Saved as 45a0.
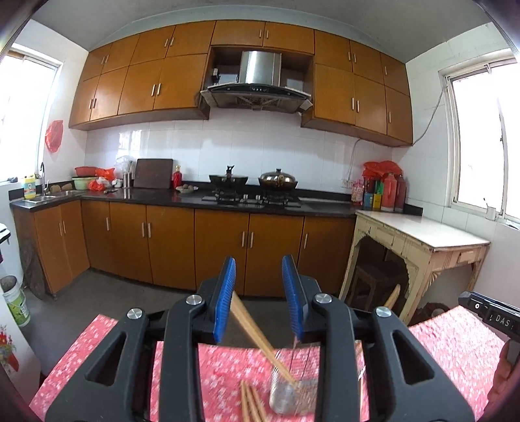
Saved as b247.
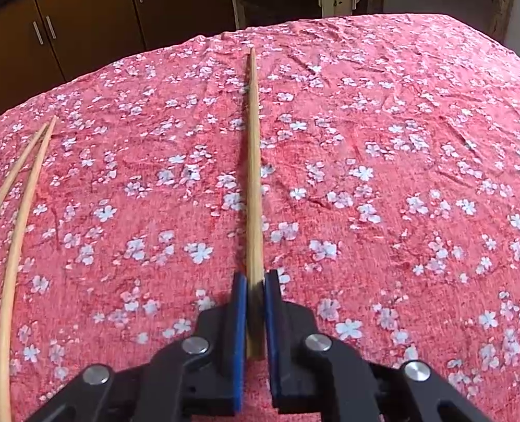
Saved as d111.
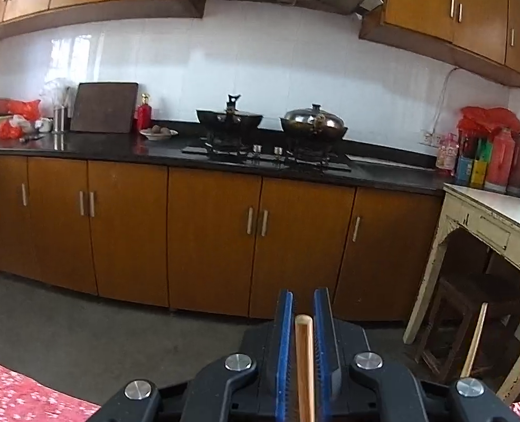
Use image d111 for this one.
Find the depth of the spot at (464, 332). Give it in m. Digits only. 0.96
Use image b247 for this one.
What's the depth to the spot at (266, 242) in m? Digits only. 0.15
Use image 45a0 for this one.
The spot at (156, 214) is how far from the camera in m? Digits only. 1.30
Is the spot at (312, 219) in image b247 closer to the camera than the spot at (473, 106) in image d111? Yes
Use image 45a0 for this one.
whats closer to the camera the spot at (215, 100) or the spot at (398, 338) spot at (398, 338)
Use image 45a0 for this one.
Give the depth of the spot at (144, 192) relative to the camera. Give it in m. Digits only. 1.53
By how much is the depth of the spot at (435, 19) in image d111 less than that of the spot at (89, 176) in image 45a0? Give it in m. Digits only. 0.29
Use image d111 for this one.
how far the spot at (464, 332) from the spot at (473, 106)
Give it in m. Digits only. 1.41
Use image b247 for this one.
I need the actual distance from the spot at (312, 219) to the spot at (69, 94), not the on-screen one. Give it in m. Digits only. 0.26
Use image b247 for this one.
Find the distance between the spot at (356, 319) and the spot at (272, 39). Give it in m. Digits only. 0.29
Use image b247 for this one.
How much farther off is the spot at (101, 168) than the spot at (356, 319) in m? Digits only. 0.07
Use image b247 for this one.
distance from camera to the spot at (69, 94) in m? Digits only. 0.26
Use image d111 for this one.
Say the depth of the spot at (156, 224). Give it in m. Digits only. 1.32
